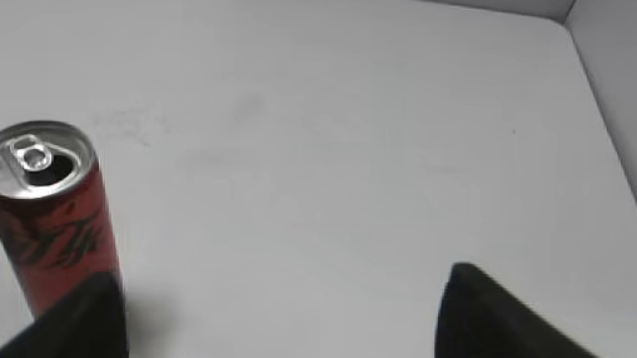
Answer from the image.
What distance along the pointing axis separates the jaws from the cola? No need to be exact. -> 15 centimetres
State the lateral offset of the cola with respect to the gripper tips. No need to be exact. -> Left 10 centimetres
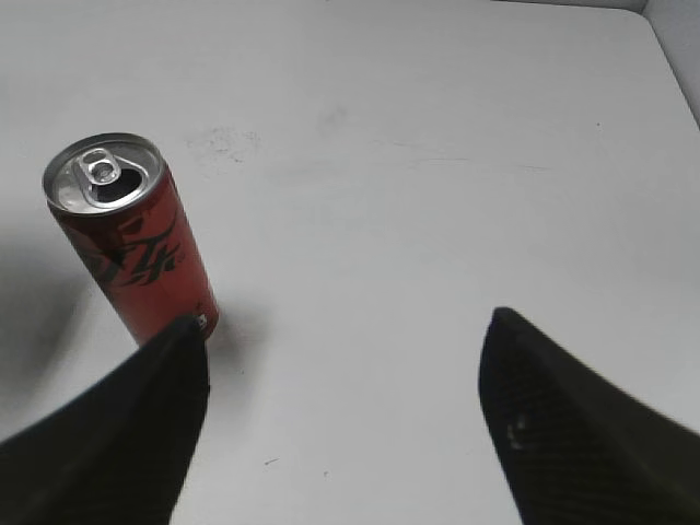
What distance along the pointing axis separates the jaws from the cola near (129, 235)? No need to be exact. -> 12 centimetres
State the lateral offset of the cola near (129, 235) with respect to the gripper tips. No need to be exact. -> Left 9 centimetres
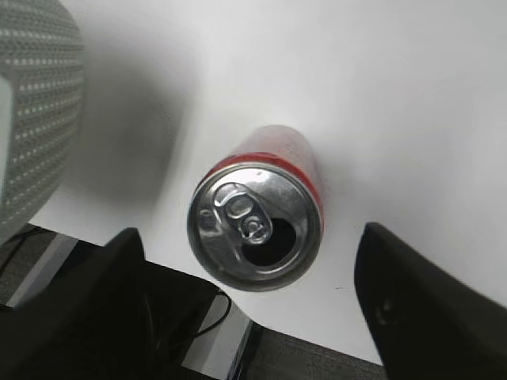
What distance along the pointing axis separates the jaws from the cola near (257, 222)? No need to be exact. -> 3 centimetres
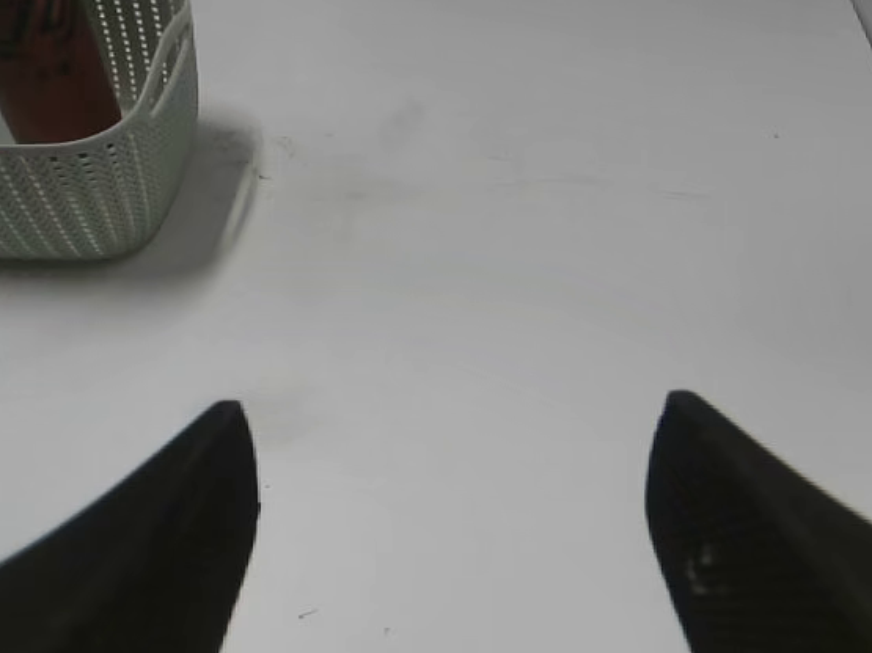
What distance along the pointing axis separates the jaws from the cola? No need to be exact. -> 25 centimetres
